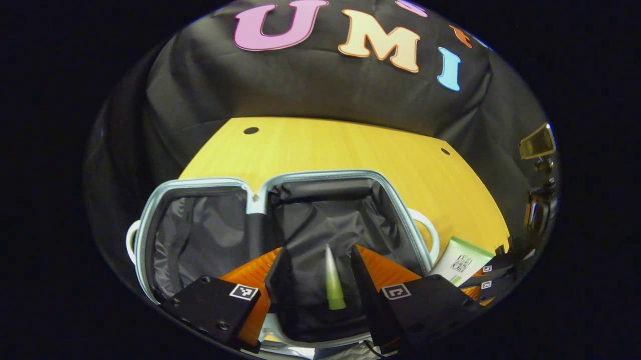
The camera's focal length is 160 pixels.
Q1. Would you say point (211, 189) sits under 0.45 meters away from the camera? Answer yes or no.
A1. Yes.

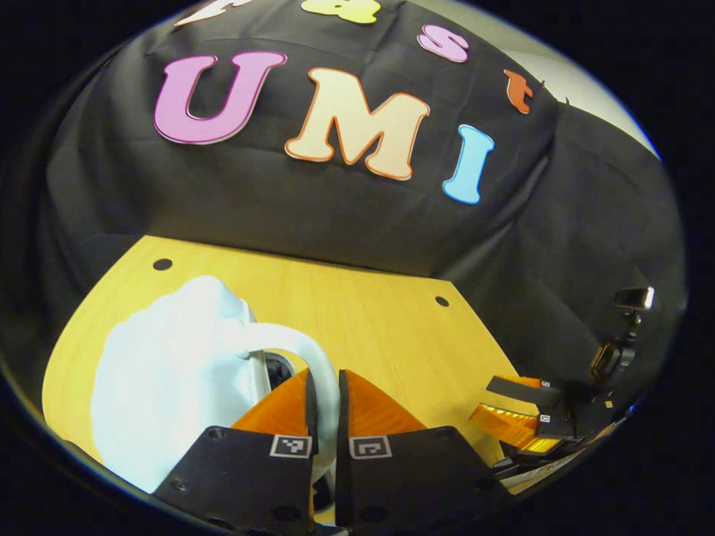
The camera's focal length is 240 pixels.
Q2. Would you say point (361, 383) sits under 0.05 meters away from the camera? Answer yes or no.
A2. No.

